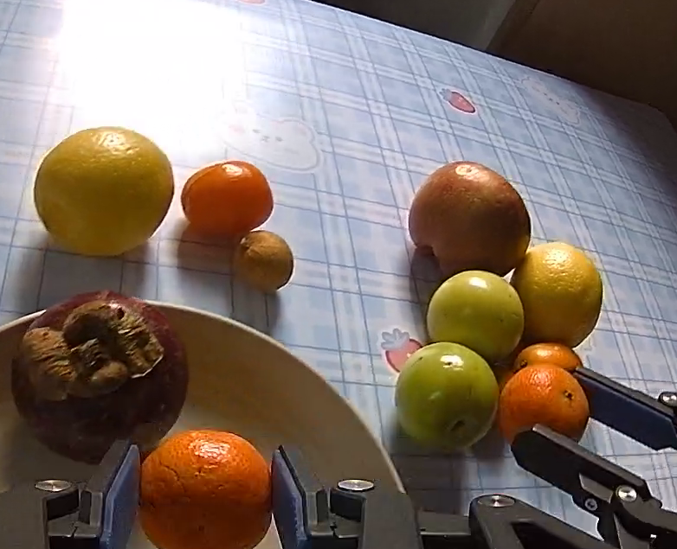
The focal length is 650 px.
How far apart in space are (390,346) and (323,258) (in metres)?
0.056

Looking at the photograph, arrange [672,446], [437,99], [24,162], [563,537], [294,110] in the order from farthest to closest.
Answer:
[437,99]
[294,110]
[24,162]
[672,446]
[563,537]

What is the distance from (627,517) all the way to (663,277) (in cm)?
32.9

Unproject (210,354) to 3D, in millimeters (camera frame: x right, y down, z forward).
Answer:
(-49, 31, 246)

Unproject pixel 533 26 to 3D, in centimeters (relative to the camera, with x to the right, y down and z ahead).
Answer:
(23.2, -27.8, 67.8)

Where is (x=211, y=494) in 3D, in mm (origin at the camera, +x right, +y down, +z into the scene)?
(-26, 48, 132)

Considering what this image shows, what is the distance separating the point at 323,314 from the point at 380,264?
2.06 inches

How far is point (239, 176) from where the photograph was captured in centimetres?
29.1

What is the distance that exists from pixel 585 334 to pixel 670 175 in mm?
359

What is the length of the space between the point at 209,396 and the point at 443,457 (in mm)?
113

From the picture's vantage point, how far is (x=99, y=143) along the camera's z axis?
0.241 m

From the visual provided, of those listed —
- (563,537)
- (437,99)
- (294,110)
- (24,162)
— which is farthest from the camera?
(437,99)

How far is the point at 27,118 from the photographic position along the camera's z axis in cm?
30.2

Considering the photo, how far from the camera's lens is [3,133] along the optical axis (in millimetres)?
290

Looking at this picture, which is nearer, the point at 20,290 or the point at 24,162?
the point at 20,290

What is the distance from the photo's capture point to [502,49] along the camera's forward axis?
720 mm

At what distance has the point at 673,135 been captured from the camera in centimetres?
67.0

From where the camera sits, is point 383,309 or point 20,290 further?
point 383,309

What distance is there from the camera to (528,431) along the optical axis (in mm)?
228

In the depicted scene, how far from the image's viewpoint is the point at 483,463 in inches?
11.54

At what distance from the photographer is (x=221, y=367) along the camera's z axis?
24.7cm

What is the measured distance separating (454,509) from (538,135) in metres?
0.337

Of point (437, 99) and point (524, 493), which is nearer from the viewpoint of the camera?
point (524, 493)
